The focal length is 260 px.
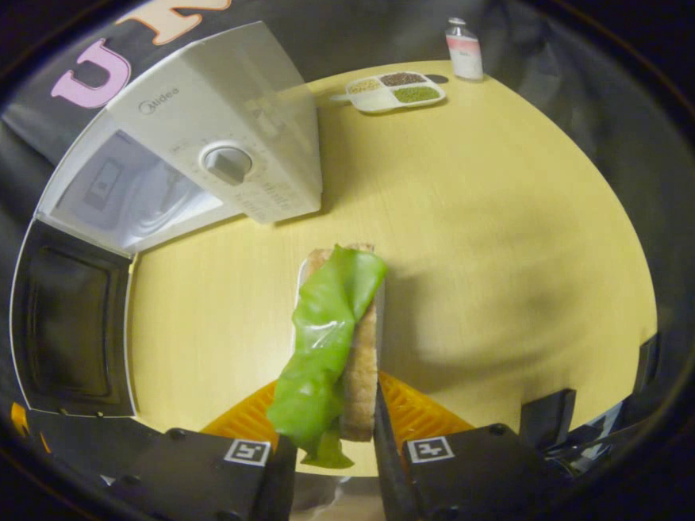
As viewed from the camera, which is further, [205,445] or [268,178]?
[268,178]

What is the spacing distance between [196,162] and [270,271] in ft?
0.518

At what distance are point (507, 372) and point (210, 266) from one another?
371mm

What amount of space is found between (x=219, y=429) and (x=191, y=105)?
8.38 inches

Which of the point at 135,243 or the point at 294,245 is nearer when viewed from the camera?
the point at 294,245

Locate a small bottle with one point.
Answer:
(463, 48)

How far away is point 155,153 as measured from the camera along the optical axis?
0.148 metres

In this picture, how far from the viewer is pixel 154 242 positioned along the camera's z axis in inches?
13.20

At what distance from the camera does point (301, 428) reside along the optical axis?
7.8 cm

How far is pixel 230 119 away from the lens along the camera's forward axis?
5.53 inches

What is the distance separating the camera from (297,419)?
81 millimetres

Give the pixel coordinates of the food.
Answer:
(335,337)

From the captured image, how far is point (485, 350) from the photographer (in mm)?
184

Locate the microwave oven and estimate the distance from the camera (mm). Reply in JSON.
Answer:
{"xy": [221, 147], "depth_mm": 163}

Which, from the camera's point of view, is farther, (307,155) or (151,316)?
(151,316)

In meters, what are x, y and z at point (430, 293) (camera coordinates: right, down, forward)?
(0.075, 0.033, 0.217)

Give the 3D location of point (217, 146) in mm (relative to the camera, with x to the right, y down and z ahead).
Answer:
(-99, -104, 161)

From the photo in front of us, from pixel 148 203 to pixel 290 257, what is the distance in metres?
0.317

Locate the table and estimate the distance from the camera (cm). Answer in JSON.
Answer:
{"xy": [497, 216], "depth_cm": 22.0}

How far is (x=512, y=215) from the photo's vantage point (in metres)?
0.216

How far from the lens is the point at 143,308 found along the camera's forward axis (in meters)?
0.333
